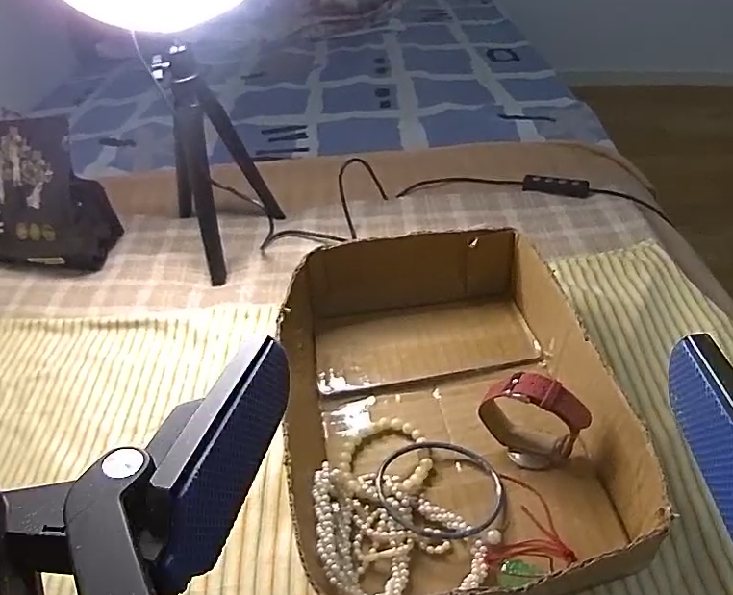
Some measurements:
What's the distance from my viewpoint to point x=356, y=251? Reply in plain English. Approximately 42.6 centimetres.
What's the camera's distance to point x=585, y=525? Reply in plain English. The camera is 29.6 centimetres from point x=585, y=525.
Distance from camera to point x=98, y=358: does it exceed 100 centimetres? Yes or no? No
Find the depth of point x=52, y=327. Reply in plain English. Estimated at 46.5 centimetres.
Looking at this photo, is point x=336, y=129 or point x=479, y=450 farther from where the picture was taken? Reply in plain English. Point x=336, y=129, I'd say.
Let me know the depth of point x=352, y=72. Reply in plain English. 97.6 centimetres from the camera.
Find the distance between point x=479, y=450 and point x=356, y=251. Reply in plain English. They're about 16.6 centimetres apart.
